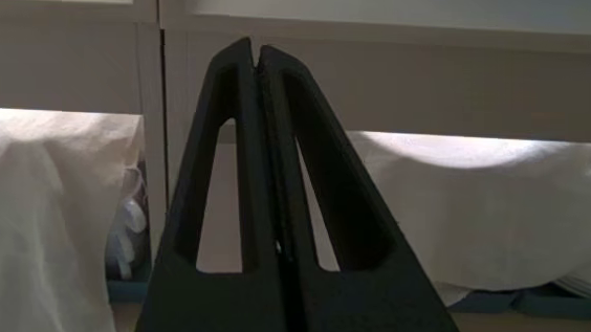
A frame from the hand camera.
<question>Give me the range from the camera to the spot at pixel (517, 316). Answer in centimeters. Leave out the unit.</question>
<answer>88.2</answer>
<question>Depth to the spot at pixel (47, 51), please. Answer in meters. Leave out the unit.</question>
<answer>0.429</answer>
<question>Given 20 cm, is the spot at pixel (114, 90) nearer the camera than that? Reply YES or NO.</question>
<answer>NO</answer>
